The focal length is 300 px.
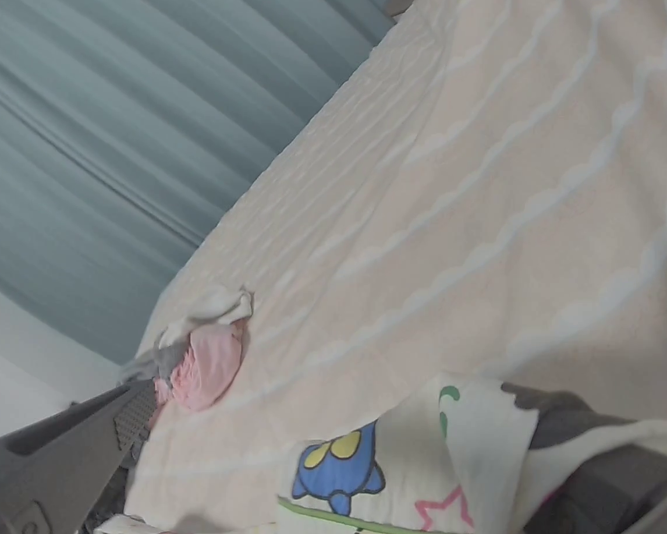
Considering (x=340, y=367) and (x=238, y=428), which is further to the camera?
(x=238, y=428)

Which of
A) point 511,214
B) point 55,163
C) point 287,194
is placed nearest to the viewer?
point 511,214

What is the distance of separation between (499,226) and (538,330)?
0.08 meters

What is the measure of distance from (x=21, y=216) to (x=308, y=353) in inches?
79.92

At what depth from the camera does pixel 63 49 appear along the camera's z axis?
2.484 feet

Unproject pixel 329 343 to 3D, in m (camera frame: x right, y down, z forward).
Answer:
(-0.003, 0.071, 0.278)

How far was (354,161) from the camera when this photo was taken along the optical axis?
0.46 m

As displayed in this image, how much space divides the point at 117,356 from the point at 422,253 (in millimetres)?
2581

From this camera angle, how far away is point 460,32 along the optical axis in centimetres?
31.1

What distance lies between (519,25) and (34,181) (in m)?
1.99

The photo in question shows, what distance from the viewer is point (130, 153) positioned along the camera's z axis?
43.90 inches

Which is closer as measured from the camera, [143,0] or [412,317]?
[412,317]

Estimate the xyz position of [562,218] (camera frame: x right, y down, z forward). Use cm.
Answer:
(14.2, -2.6, 16.3)

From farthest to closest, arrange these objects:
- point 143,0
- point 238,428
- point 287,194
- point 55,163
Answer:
point 55,163
point 143,0
point 287,194
point 238,428

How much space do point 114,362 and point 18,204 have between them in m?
1.47

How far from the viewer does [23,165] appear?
1.01 meters

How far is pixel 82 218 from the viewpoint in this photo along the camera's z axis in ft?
4.13

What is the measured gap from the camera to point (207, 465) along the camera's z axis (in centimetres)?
30.6

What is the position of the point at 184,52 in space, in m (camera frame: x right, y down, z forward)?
(-0.565, -0.835, 0.905)

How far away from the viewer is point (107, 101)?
94.9cm

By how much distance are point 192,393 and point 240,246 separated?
404 mm

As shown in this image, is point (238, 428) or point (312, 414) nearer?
point (312, 414)

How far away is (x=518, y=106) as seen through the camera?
0.744ft
